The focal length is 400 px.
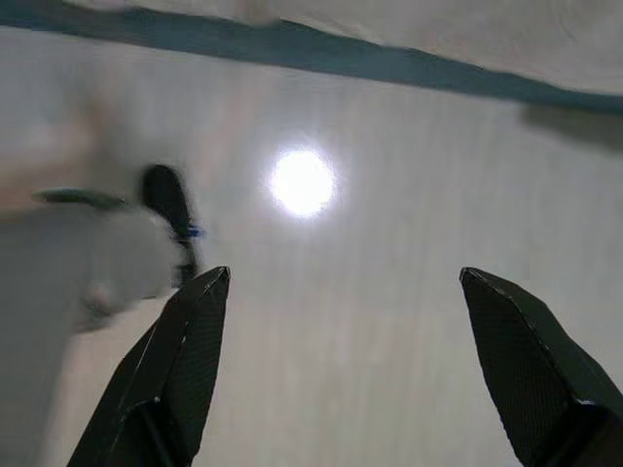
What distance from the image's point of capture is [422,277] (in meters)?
0.725

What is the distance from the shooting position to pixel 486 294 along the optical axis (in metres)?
0.098

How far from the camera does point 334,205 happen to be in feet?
2.154

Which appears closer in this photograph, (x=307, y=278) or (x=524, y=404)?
(x=524, y=404)

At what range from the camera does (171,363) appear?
0.236 feet

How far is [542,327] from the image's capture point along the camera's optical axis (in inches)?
3.10

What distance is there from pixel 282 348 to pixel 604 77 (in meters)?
0.575

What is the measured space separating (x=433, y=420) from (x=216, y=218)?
0.607 meters

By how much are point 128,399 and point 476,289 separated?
0.085 meters

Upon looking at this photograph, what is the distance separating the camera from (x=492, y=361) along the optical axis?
0.094 meters

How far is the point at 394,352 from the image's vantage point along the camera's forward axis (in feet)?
2.451

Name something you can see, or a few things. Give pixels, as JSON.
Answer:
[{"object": "shiny floor", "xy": [389, 322]}]

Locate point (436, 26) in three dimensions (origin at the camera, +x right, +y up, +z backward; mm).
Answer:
(105, 172, -331)

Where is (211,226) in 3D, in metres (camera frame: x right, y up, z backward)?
(-0.157, 0.006, -0.616)

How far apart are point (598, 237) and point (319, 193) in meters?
0.636

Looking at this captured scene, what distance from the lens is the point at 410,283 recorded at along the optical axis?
2.371 feet

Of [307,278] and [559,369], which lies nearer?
[559,369]
